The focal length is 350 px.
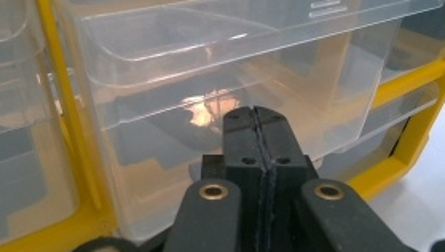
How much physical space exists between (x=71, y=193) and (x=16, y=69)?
50mm

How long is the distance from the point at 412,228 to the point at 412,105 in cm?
10.3

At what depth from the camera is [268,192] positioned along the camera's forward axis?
0.08 metres

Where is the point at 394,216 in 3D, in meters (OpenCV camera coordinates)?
(0.138, 0.072, 0.281)

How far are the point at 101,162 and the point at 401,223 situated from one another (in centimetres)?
25.2

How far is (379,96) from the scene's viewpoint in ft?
0.68

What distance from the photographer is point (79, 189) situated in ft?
0.40

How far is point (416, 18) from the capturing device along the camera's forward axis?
0.637 feet

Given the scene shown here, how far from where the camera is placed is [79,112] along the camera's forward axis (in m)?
0.10

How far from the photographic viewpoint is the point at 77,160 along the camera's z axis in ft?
0.38

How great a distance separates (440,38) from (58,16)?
0.23 m

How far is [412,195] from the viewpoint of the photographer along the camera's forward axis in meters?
0.30

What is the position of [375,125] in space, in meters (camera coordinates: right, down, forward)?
(0.093, -0.001, 0.212)

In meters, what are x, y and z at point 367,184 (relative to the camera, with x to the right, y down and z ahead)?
(0.114, 0.046, 0.275)

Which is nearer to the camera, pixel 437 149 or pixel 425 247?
pixel 425 247

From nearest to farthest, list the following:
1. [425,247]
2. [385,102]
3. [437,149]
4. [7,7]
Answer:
1. [7,7]
2. [385,102]
3. [425,247]
4. [437,149]

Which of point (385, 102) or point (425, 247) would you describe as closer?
point (385, 102)

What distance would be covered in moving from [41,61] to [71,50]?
0.03 metres

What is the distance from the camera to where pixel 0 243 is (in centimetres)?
11.4

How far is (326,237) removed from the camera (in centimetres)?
6.1

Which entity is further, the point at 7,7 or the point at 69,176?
the point at 69,176

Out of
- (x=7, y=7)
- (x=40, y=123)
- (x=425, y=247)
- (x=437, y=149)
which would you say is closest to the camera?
(x=7, y=7)

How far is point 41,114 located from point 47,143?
0.42 inches
